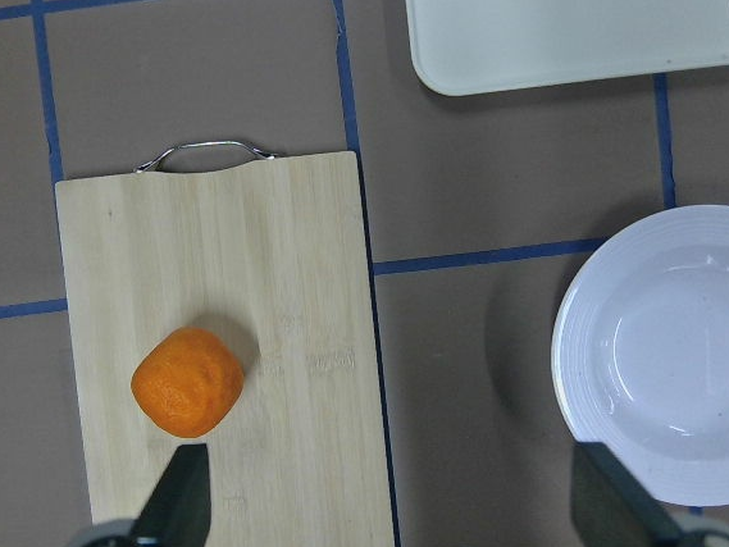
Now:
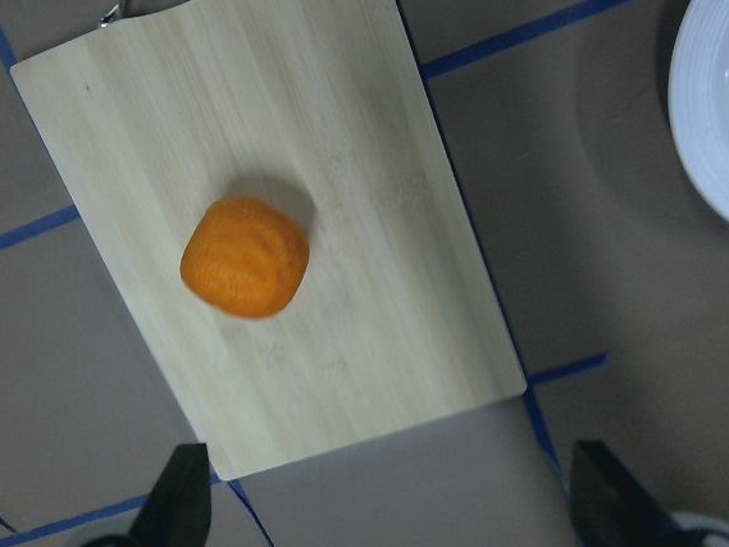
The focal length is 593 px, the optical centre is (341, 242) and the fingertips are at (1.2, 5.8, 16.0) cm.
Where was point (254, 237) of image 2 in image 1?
[200, 365]
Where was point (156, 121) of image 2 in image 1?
[154, 252]
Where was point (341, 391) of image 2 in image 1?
[234, 524]
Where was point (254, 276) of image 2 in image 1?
[189, 398]
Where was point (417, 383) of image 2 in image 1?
[301, 536]
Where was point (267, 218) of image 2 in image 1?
[215, 352]
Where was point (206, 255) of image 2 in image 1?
[157, 371]
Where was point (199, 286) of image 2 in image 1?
[142, 395]
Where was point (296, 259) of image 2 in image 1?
[229, 393]
